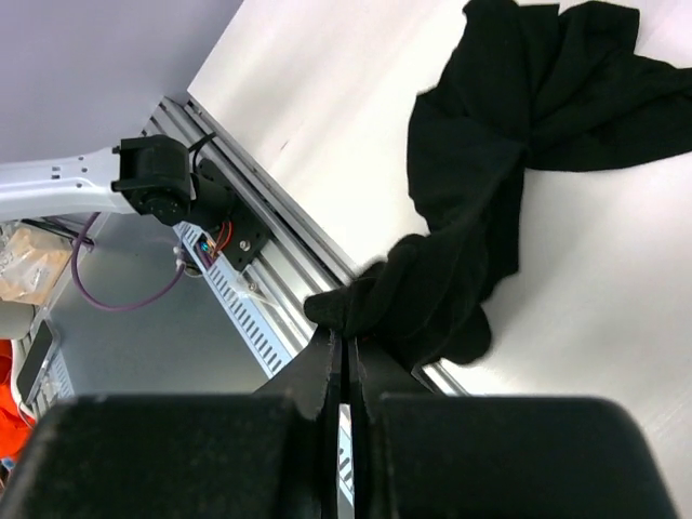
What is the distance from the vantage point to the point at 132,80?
69.1 cm

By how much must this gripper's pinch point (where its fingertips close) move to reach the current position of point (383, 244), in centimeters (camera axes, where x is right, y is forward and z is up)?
(3.6, 29.6, 4.0)

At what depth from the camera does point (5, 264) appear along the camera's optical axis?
2.587 feet

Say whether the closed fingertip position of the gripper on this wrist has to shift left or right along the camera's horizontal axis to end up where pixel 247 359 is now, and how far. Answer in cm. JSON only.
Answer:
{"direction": "left", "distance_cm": 12.4}

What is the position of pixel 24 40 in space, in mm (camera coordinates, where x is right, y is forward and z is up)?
(-449, 578, 308)

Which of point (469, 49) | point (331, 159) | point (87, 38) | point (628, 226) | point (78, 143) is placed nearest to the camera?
point (628, 226)

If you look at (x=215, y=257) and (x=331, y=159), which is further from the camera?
(x=215, y=257)

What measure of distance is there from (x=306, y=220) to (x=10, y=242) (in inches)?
24.83

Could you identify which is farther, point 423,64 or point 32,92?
point 32,92

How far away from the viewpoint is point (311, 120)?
53.9 cm

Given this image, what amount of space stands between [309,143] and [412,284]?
427mm

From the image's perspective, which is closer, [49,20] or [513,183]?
[513,183]

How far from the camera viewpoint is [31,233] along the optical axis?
77.9 cm

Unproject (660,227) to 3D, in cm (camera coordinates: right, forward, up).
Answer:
(23.4, 31.7, 2.8)

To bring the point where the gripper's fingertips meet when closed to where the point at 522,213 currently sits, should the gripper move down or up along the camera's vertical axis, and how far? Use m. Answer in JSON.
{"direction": "up", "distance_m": 0.064}

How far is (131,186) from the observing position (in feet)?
1.474

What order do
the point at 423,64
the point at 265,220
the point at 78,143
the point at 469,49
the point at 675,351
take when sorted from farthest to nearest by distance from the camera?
the point at 78,143, the point at 265,220, the point at 423,64, the point at 469,49, the point at 675,351

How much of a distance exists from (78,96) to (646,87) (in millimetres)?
747

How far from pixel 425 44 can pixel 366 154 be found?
0.137 meters

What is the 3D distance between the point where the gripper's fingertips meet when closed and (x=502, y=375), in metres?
0.255

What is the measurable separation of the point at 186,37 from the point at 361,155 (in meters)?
0.437

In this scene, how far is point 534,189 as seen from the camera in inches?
14.66

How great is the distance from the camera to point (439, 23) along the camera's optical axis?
18.26 inches

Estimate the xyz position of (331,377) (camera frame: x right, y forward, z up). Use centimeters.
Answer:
(-0.4, 8.8, -2.4)

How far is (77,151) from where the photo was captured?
0.708 meters

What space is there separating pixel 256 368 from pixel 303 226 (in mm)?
179

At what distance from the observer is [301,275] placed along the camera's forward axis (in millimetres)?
498
